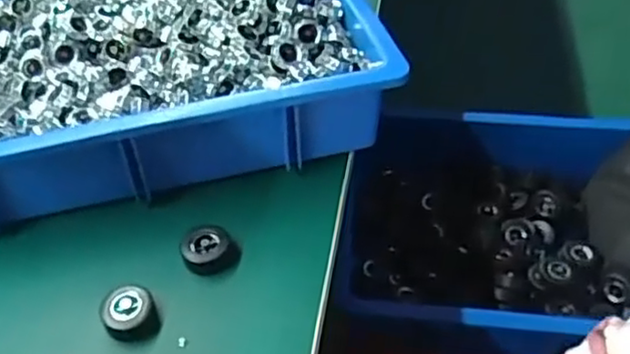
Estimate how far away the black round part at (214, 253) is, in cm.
50.3
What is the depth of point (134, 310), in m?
0.46
